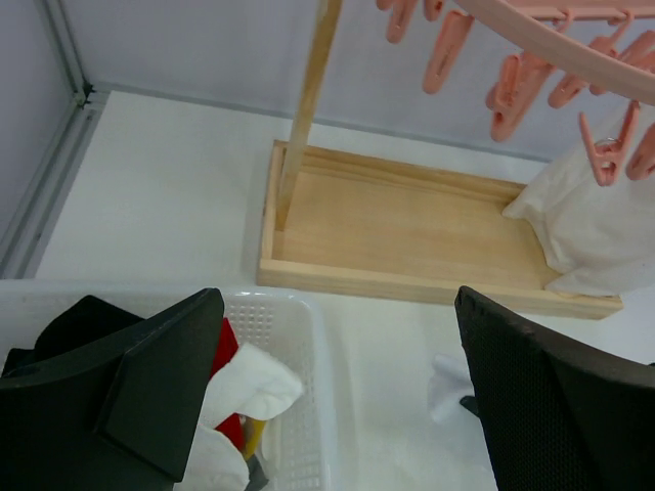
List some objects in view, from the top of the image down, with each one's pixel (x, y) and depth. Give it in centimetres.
pink clip hanger: [456, 26], 27.3 cm
pink clip hanger: [522, 78], 27.2 cm
white cloth bag: [601, 239], 62.0 cm
white plastic basket: [287, 324], 46.2 cm

